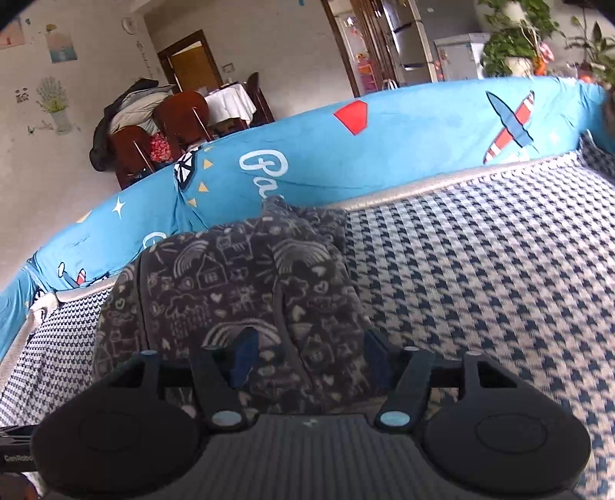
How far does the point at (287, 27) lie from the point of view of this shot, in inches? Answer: It's roughly 114.9in from the lens.
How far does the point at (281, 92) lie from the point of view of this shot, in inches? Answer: It's roughly 137.0in from the lens.
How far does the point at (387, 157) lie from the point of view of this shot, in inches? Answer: It's roughly 17.7in from the lens.
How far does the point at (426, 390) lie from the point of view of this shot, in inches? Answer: It's roughly 2.6in from the lens.
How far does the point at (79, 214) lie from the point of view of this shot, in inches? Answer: It's roughly 50.2in from the lens.
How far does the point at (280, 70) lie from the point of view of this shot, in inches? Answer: It's roughly 130.3in from the lens.
